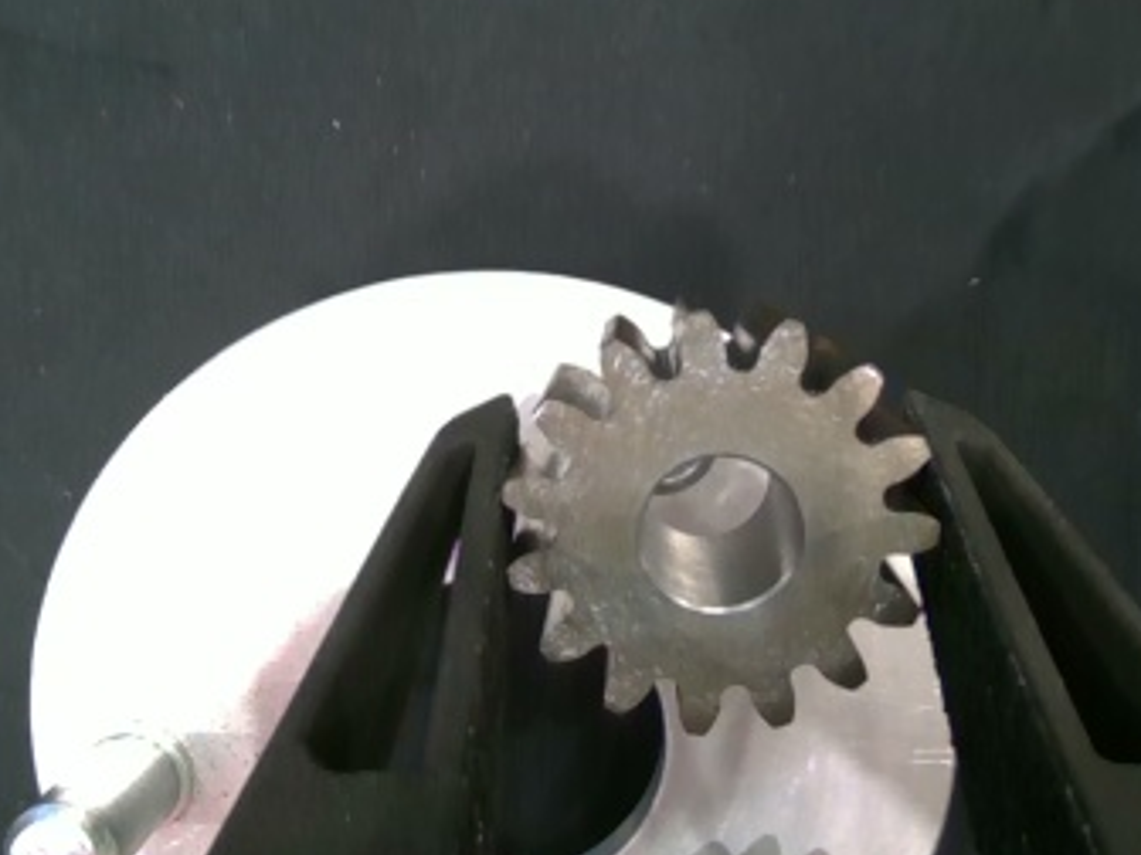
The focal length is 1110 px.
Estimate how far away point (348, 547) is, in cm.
16.2
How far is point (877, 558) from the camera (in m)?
0.104
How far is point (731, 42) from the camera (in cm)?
15.7
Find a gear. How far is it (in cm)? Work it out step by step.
Location: (728, 595)
Endpoints: (525, 528), (902, 511)
Span in pixels = sqrt((902 - 525)**2 + (528 - 511)**2) = 377 px
True span ~ 3.5 cm
Distance from the camera = focal length * true span / span in pixels = 1110 * 3.5 / 377 = 10.3 cm
